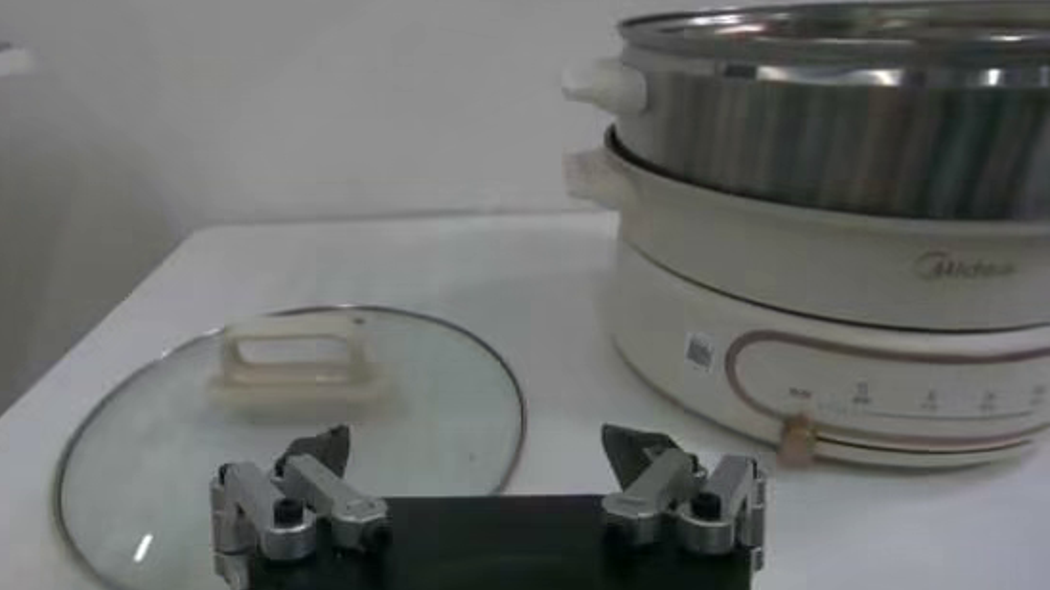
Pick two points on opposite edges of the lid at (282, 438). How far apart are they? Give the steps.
Real span ≈ 28.3 cm
Endpoints: (59, 524), (498, 356)
Apparent span = sqrt((498 - 59)^2 + (524 - 356)^2) = 470 px
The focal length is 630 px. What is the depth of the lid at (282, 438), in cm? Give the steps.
Depth = focal length * real span / apparent span = 630 * 28.3 / 470 = 37.9 cm
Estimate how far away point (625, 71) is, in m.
0.357
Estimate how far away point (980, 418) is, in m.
0.304
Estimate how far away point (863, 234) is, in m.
0.279
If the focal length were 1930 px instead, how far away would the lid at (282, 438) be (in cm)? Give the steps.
Depth = focal length * real span / apparent span = 1930 * 28.3 / 470 = 116.2 cm
